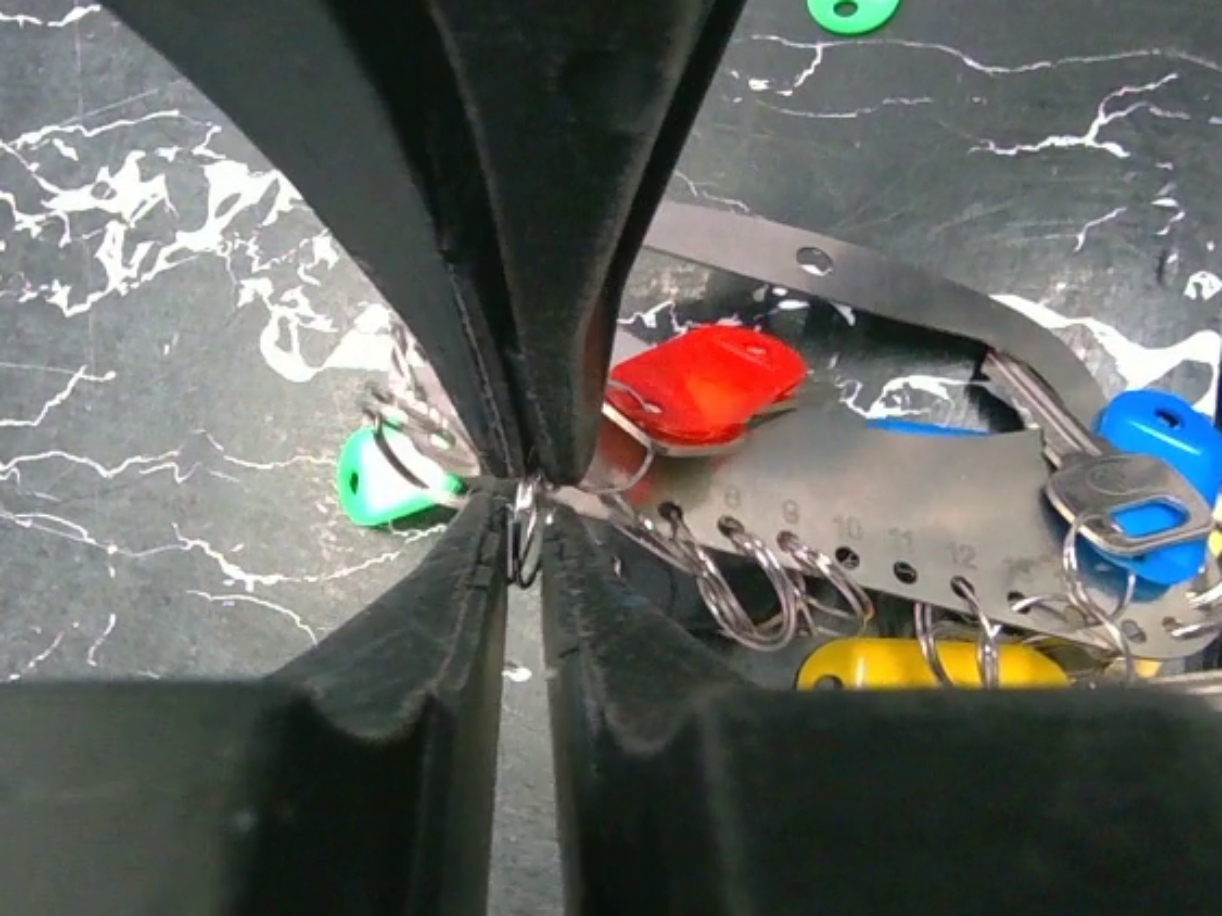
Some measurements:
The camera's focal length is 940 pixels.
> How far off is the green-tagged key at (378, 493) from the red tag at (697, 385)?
~9.1 centimeters
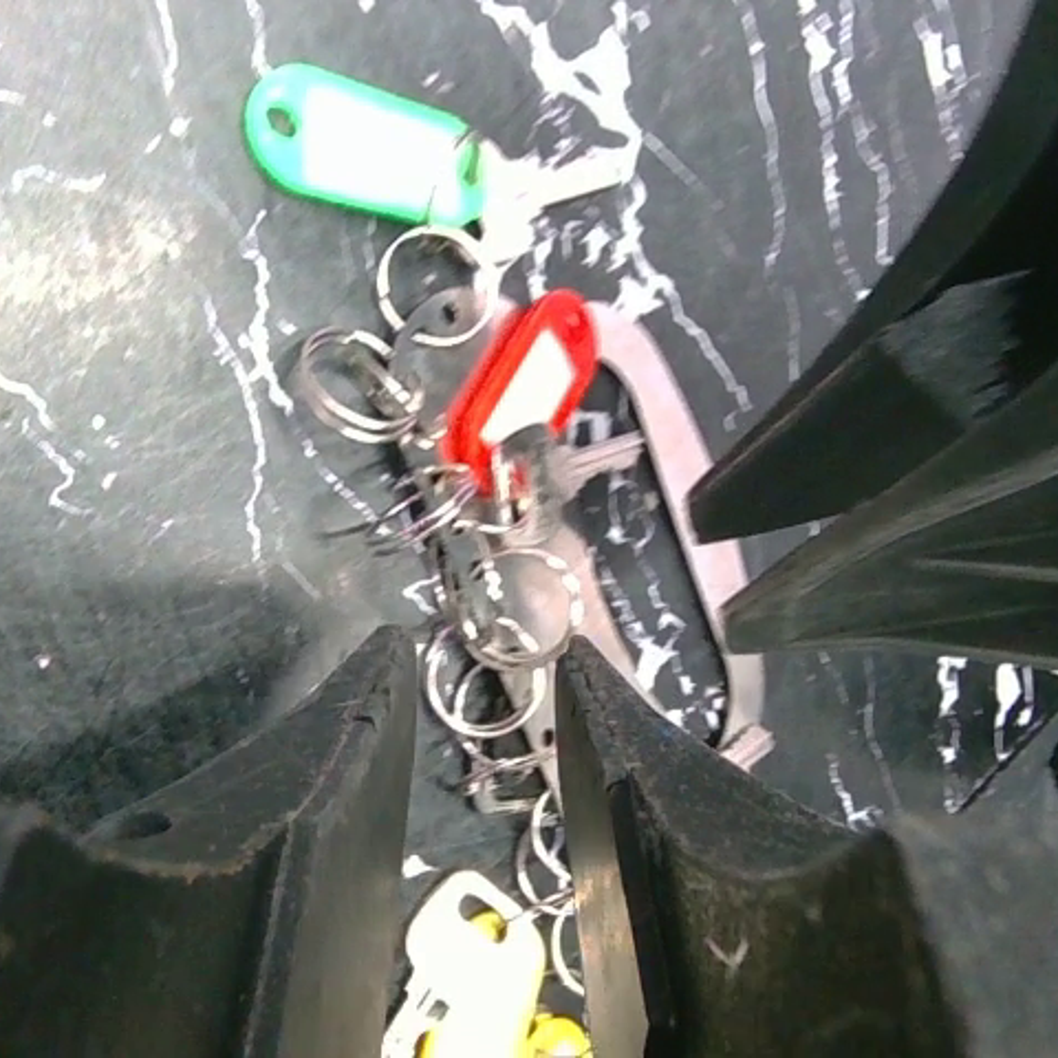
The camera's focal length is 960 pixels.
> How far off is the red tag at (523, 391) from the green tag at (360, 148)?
~5.4 centimeters
